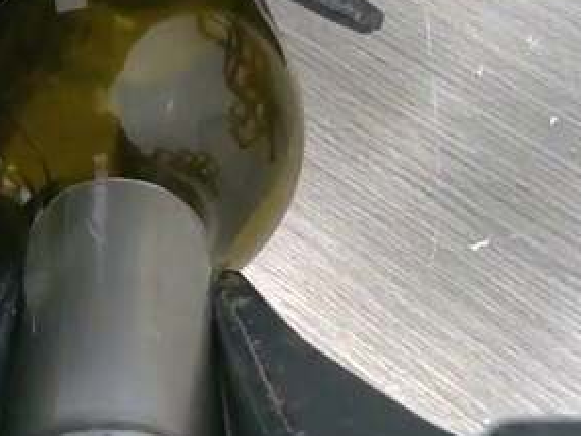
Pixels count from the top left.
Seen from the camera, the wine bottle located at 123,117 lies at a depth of 14.5 centimeters.
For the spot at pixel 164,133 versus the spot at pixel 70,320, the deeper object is the spot at pixel 164,133.
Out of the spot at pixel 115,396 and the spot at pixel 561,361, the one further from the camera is the spot at pixel 561,361.
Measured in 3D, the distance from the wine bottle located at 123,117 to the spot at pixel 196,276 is 3.4 centimeters.
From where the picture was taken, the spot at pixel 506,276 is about 38.3 centimeters away.
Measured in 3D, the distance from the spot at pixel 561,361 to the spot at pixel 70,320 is 30.1 centimeters.
